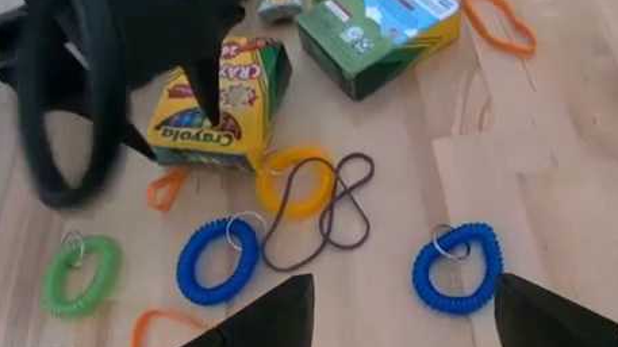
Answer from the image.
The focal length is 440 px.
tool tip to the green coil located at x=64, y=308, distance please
About 248 millimetres.
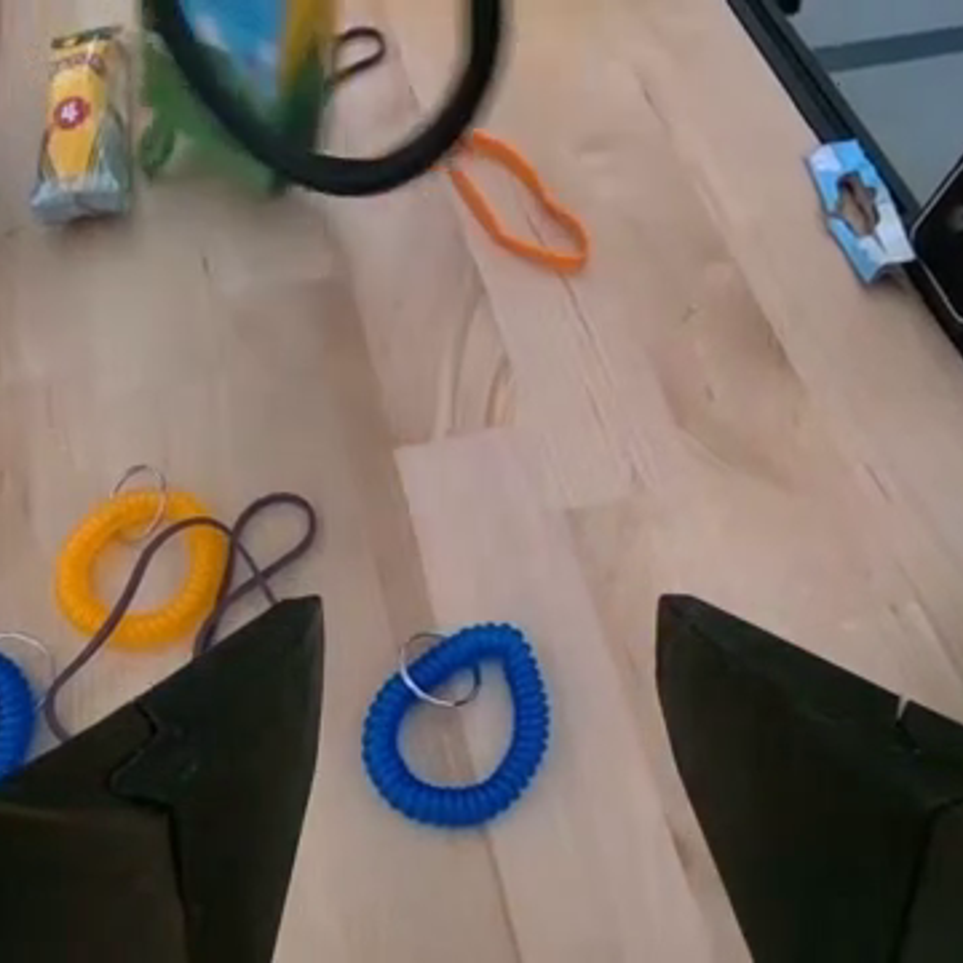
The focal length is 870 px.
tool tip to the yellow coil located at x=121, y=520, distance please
About 192 millimetres.
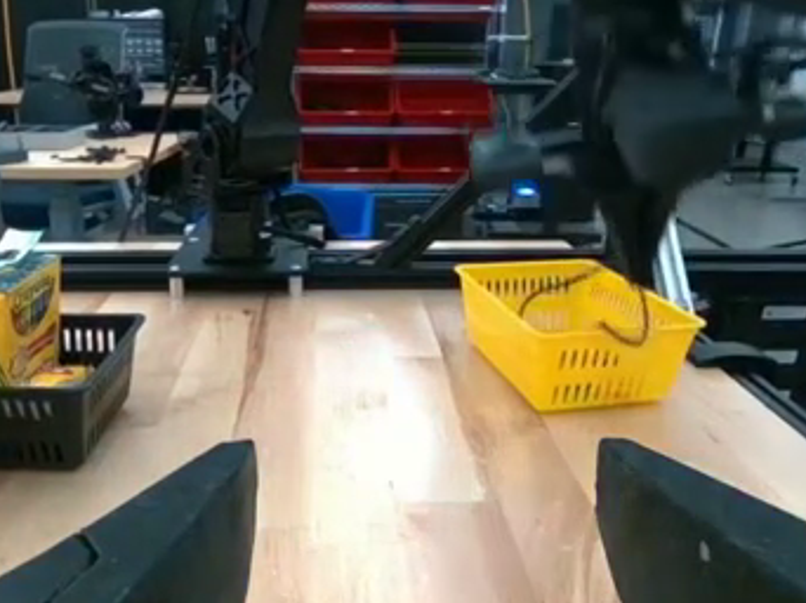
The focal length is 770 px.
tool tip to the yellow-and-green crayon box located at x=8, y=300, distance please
About 326 millimetres.
